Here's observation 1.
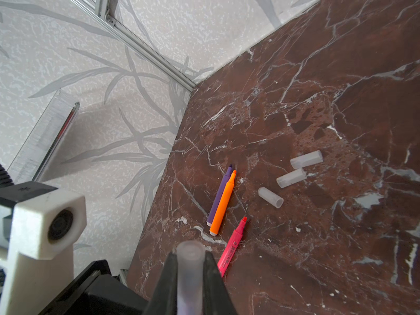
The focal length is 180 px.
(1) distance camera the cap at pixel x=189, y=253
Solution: Its depth is about 8.7 centimeters.
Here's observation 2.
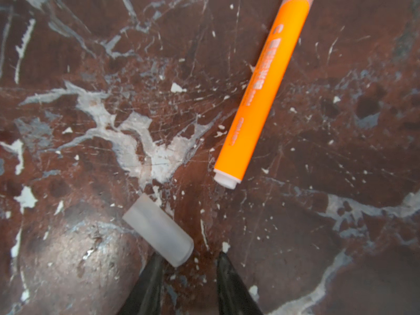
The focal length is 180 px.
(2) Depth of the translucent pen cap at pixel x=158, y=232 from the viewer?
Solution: The depth is 9.4 centimeters.
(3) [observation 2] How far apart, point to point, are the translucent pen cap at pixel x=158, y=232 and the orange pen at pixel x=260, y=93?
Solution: 8.7 centimeters
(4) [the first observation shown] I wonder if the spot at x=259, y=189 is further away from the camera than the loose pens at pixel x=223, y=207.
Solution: No
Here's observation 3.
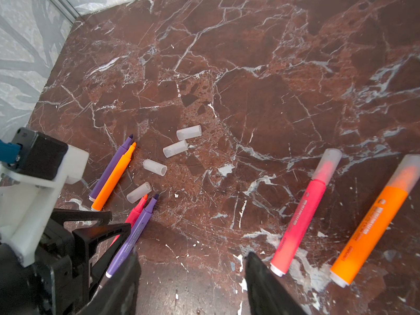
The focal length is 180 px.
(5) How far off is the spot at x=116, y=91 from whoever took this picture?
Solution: About 35.2 centimeters.
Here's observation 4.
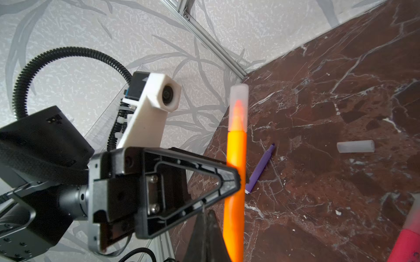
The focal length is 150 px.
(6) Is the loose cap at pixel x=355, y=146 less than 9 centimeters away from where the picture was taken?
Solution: No
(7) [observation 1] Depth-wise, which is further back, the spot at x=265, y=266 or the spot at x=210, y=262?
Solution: It would be the spot at x=265, y=266.
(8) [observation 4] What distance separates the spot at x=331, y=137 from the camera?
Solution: 25.2 centimeters or so.
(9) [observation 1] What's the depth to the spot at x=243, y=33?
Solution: Depth: 52.7 centimeters.
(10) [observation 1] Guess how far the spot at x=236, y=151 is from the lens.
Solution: Somewhere near 39.4 centimeters.
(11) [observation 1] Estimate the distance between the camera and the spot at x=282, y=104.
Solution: Roughly 34.8 centimeters.
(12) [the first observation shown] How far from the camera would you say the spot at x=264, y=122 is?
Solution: I'd estimate 36.6 centimeters.
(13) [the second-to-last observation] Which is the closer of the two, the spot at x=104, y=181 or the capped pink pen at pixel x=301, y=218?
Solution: The capped pink pen at pixel x=301, y=218 is closer to the camera.
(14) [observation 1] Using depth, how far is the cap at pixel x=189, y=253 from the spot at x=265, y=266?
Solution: It comes to 21.3 centimeters.
